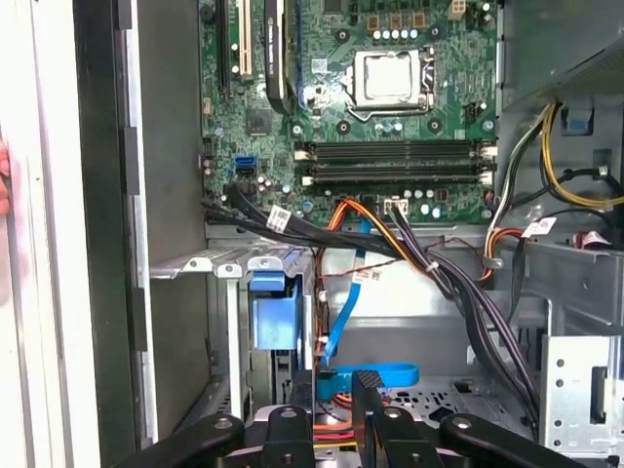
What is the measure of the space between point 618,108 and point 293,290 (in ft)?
1.05

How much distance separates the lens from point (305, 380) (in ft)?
0.49

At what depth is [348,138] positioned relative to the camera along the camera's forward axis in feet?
1.07

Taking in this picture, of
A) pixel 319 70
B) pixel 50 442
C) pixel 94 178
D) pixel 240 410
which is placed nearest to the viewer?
pixel 94 178

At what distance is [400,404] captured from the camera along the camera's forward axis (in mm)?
323

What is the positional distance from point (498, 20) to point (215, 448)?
1.200ft

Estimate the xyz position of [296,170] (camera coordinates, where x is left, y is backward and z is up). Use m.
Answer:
(0.011, -0.323, 0.058)

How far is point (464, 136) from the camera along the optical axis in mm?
319

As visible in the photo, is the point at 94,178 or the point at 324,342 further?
the point at 324,342

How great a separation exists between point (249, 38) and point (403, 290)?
0.822 ft

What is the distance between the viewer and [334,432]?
201 mm

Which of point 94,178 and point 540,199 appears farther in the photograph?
point 540,199

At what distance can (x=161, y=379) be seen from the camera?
243 millimetres

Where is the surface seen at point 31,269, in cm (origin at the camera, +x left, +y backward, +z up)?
(27.0, -37.0, -2.9)

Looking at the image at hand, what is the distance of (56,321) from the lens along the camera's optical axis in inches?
14.70

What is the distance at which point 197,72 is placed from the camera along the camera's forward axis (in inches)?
12.70

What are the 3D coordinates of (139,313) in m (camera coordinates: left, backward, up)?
(0.083, -0.187, -0.036)

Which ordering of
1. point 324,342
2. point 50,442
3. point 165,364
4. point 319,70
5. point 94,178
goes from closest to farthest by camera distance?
1. point 94,178
2. point 165,364
3. point 324,342
4. point 319,70
5. point 50,442

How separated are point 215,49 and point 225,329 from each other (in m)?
0.24

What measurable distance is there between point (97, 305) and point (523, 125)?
1.115ft

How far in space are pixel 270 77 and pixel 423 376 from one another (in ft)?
0.94

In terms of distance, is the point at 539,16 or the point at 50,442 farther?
the point at 50,442

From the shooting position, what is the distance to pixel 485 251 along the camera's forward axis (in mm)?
312
